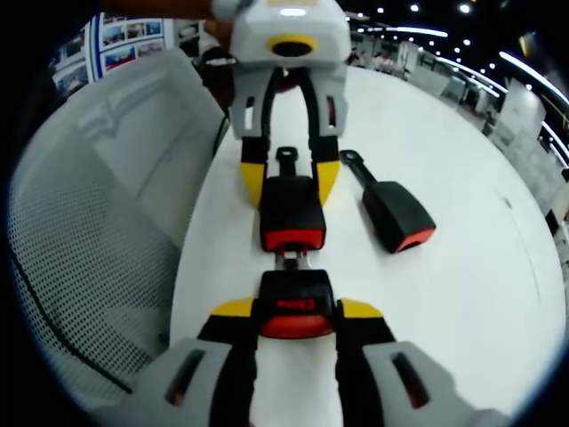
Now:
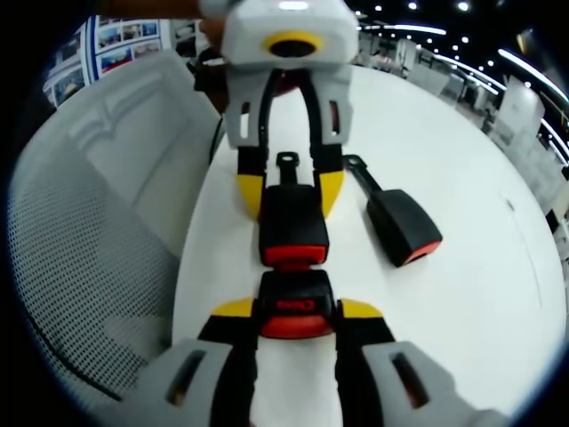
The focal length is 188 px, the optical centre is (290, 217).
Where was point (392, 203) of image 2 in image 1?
[386, 192]
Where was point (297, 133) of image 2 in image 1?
[297, 130]
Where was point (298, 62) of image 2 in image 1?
[297, 61]
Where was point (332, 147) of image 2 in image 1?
[329, 138]
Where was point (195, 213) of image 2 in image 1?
[198, 203]
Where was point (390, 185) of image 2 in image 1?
[385, 178]
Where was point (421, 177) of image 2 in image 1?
[417, 172]
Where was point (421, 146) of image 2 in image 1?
[418, 144]
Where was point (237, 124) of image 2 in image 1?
[242, 117]
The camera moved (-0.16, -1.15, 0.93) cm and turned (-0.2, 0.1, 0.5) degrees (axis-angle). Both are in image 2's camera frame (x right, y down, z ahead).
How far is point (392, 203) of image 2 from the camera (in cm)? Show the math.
In image 1: (386, 192)
Lens distortion: too large to triangulate
Depth ≈ 15.2 cm
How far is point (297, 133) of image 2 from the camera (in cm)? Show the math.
In image 1: (297, 130)
Lens distortion: too large to triangulate
Depth ≈ 27.2 cm
